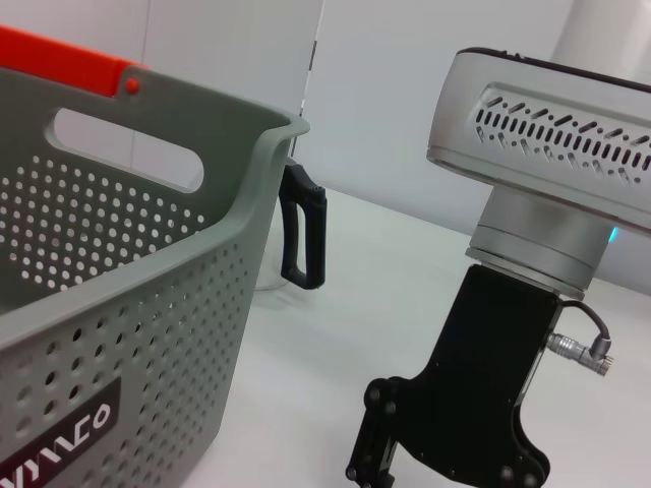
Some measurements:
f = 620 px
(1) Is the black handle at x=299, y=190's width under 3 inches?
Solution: Yep
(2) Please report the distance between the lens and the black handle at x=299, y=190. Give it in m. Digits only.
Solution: 0.519
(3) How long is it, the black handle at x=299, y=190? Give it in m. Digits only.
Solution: 0.108
